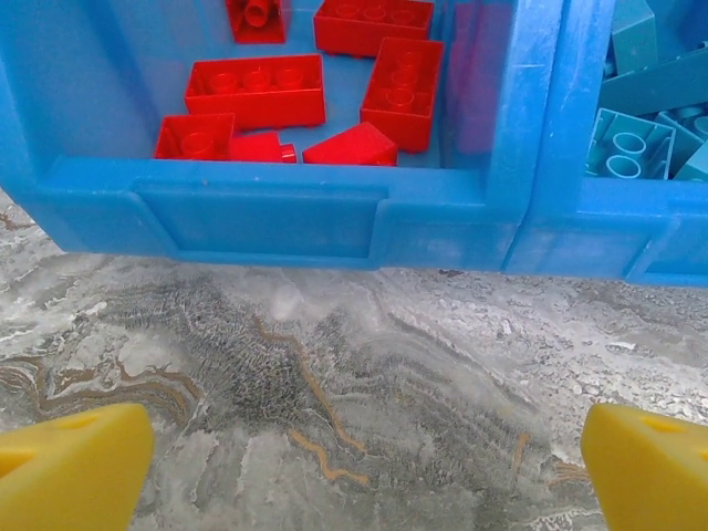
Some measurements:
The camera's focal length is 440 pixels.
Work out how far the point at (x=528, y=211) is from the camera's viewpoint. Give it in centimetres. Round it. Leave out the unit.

12

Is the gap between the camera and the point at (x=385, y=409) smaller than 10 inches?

Yes.

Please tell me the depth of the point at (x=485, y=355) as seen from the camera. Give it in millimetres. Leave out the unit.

153

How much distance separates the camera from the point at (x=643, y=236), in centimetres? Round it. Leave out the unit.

13

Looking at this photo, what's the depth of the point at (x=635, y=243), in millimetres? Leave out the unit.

131

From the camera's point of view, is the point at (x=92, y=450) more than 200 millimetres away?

No.

